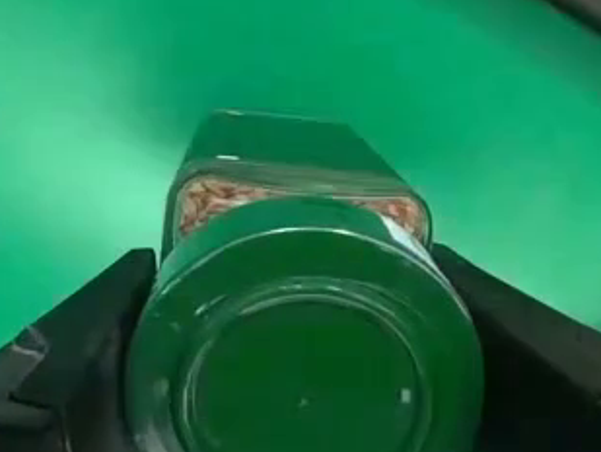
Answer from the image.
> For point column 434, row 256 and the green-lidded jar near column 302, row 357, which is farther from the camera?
Point column 434, row 256.
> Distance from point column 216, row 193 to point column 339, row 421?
3.9cm.
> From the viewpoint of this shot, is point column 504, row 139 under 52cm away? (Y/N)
Y.
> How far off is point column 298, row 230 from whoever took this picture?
7.3cm.
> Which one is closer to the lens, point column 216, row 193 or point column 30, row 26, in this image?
Point column 216, row 193.
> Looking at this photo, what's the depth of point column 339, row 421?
7.7cm.
